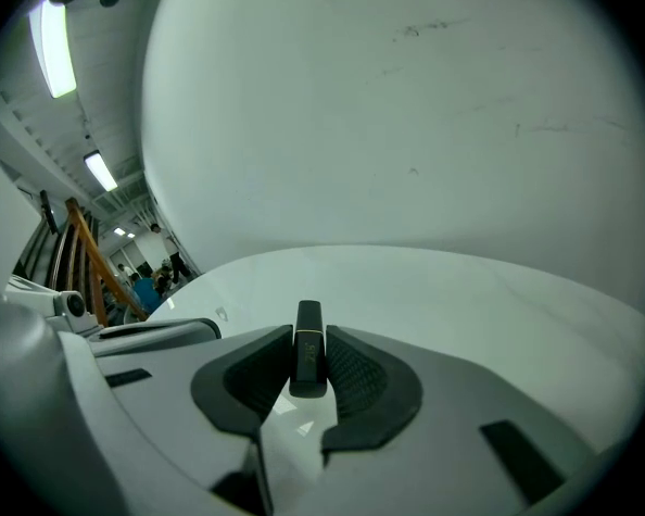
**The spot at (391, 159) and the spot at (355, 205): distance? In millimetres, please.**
About 106 mm

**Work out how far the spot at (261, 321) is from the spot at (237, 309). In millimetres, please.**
About 89 mm

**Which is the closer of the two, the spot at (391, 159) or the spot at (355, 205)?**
The spot at (391, 159)

